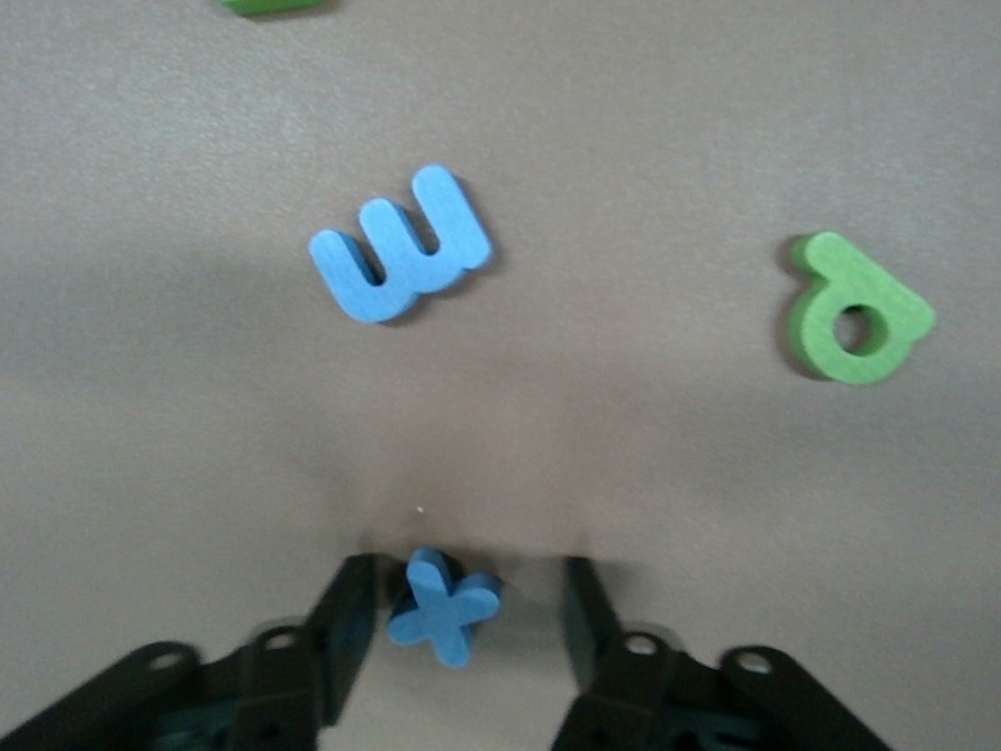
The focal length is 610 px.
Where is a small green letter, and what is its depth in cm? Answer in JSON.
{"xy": [850, 282], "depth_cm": 12.6}
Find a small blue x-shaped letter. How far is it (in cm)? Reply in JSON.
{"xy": [443, 610], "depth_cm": 14.6}
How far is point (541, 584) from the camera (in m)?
0.152
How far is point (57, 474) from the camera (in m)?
0.157
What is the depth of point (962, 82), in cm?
12.5
